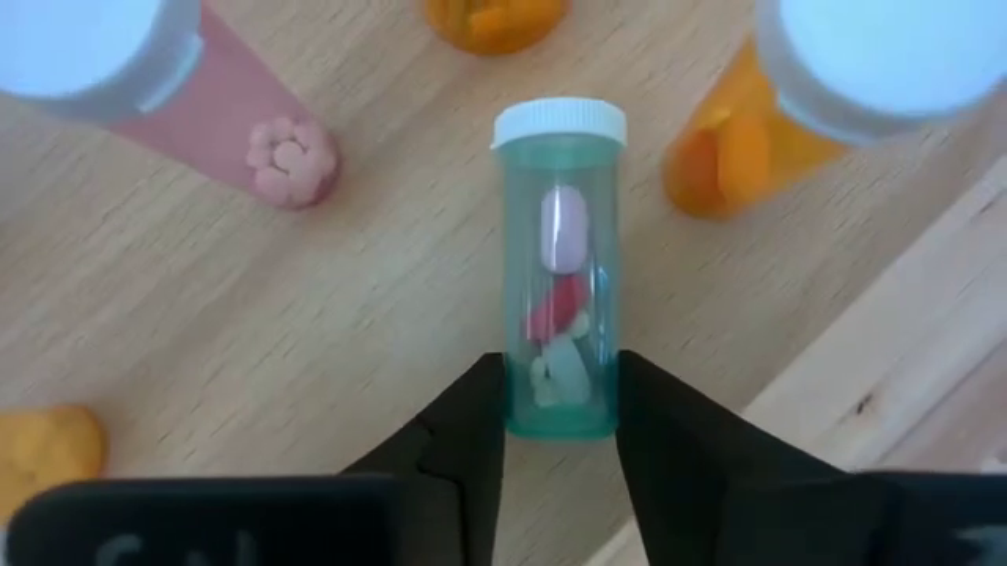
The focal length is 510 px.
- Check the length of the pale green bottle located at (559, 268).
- About 0.065 metres, I think.
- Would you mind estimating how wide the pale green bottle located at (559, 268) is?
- Around 0.023 metres, I'd say.
